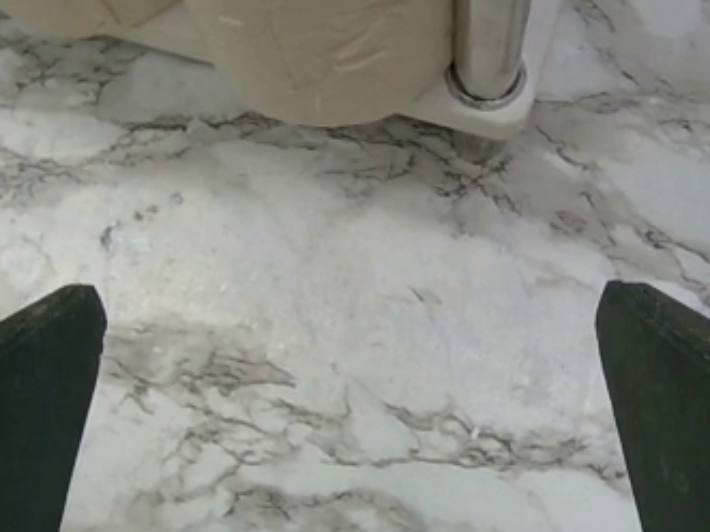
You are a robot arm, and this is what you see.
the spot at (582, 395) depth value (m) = 0.353
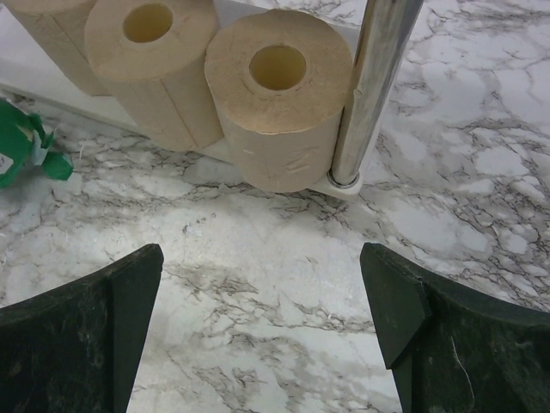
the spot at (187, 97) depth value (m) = 0.271
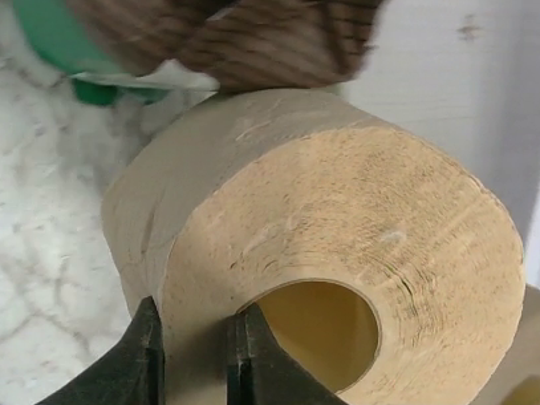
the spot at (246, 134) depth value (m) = 0.137
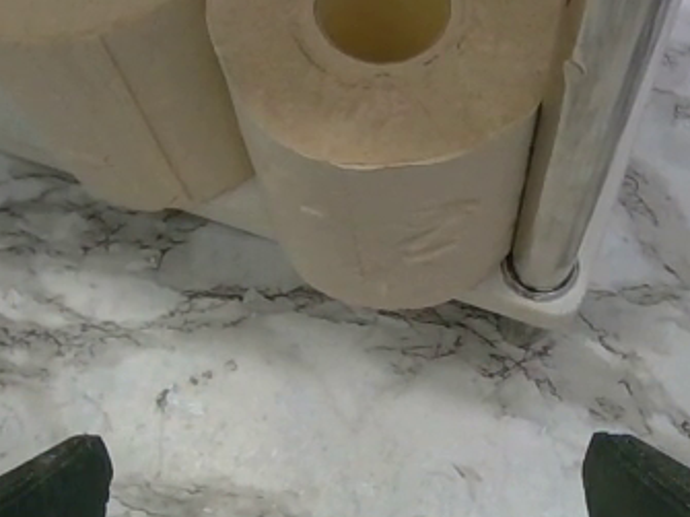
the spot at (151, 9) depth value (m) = 0.261
